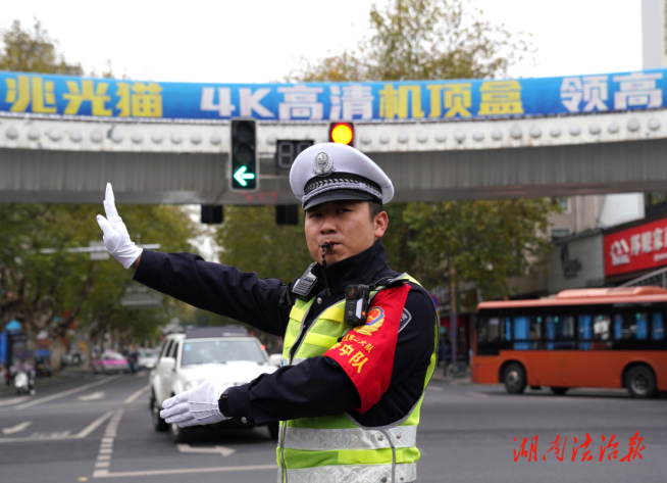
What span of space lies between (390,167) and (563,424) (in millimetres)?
5599

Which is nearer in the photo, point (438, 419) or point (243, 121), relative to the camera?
point (243, 121)

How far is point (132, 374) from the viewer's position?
179 ft

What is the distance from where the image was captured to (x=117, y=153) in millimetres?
14891

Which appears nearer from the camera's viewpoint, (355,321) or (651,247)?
(355,321)

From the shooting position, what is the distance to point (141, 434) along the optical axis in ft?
44.2

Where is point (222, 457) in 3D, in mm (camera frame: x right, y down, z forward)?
(-1415, 2764, 10383)

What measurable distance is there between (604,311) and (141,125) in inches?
512

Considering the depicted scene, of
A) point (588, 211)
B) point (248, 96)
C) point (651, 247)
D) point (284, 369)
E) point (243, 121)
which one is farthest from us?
point (588, 211)

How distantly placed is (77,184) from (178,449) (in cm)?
586

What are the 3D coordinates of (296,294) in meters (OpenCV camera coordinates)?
(-0.12, 0.17, 2.55)

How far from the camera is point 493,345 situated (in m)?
24.0

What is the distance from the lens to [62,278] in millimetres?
42250

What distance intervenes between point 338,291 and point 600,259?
32.8 m

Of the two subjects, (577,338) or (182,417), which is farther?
(577,338)

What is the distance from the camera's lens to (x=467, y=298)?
43.6 meters

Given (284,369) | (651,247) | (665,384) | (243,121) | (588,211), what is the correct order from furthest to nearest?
(588,211), (651,247), (665,384), (243,121), (284,369)

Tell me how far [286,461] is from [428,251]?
3185cm

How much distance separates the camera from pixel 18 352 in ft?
143

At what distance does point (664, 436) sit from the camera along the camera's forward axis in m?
11.7

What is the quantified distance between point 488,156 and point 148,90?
639 centimetres

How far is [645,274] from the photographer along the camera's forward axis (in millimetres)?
29531

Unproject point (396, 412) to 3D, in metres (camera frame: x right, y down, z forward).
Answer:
(0.18, 0.48, 2.28)
